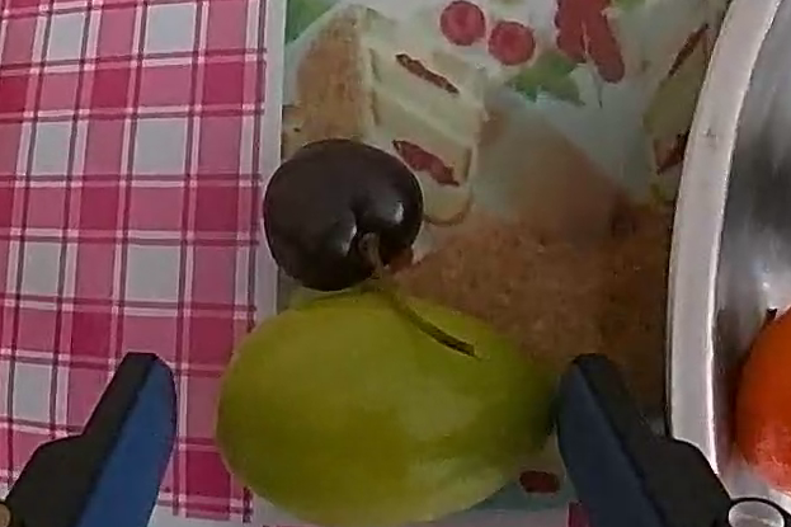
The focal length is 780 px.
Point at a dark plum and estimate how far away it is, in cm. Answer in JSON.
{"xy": [342, 212], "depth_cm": 12.9}
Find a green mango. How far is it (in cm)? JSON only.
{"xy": [384, 409], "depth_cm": 10.8}
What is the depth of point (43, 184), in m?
0.16
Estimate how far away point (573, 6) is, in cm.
15.4
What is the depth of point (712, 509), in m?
0.08
